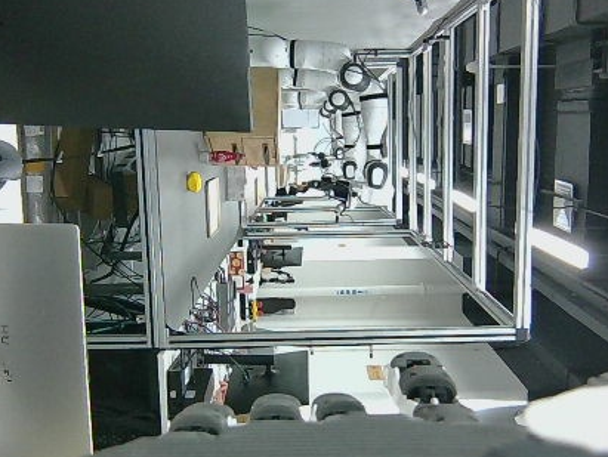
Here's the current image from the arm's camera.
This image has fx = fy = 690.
The depth of the surface at (471, 333) is 1699 mm.
The depth of the surface at (389, 451) is 96 mm.
The depth of the surface at (17, 262) is 790 mm.
The depth of the surface at (490, 340) is 1700 mm.
The depth of the surface at (278, 343) is 1745 mm.
The depth of the surface at (153, 19) is 711 mm.
